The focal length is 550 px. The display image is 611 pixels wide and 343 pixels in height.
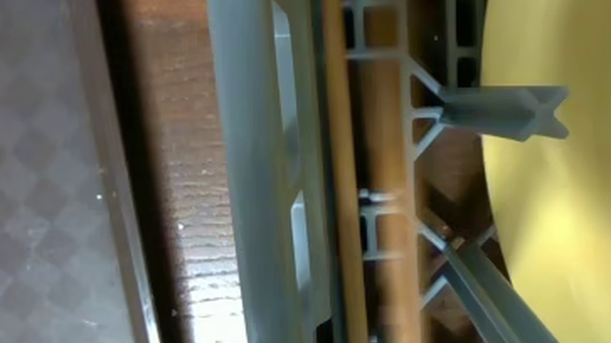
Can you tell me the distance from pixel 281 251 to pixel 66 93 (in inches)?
5.21

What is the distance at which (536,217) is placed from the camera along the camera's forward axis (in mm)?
163

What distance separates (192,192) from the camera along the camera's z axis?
199mm

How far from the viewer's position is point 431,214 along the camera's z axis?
18.5 centimetres

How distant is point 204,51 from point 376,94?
0.061m

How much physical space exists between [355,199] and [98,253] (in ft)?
0.316

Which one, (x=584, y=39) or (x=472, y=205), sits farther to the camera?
(x=472, y=205)

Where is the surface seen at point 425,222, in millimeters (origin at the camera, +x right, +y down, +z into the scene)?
(41, 18, 182)

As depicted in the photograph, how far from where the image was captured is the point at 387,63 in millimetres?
173

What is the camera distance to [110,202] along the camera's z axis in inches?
7.91

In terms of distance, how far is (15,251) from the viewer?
0.205m

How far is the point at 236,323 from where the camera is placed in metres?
0.205

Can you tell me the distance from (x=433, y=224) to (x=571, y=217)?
0.147ft

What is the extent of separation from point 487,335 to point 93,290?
0.145 meters

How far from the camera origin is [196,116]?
0.642ft

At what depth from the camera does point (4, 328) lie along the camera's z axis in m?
0.209

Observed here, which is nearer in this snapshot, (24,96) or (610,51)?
(610,51)

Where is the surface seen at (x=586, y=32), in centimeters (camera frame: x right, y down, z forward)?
(8.6, -4.2, 16.1)

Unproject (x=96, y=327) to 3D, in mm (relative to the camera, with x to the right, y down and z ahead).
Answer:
(-76, 58, 207)

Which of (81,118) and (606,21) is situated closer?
(606,21)

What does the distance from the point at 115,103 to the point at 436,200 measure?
11.5 centimetres
